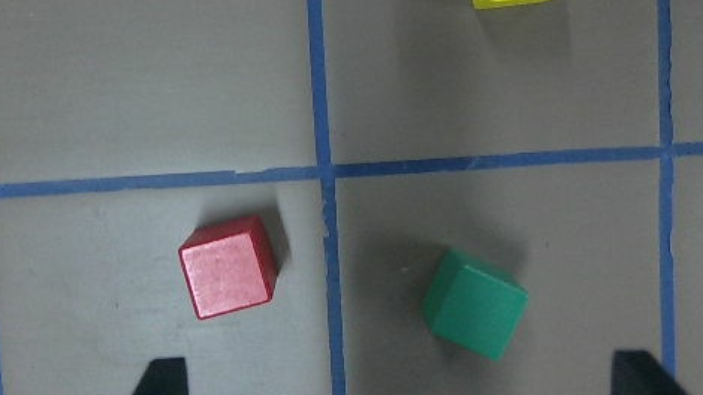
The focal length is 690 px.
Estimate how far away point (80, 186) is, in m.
0.472
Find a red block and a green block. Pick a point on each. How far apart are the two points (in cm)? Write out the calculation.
Red block: pixel (228, 264), depth ≈ 43.2 cm
Green block: pixel (474, 305), depth ≈ 43.8 cm
Difference in the image plane ≈ 15.7 cm
Depth difference = 43.8 - 43.2 = 0.6 cm
Distance = √(difference in the image plane² + depth difference²) = √(15.7² + 0.6²) = 15.7 cm
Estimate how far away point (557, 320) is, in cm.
49.3
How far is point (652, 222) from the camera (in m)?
0.491
